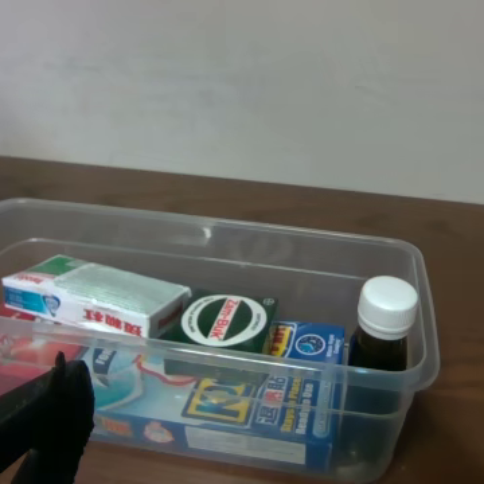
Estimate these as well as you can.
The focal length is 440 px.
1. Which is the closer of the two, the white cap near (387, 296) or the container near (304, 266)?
white cap
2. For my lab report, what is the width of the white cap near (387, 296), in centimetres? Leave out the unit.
2.9
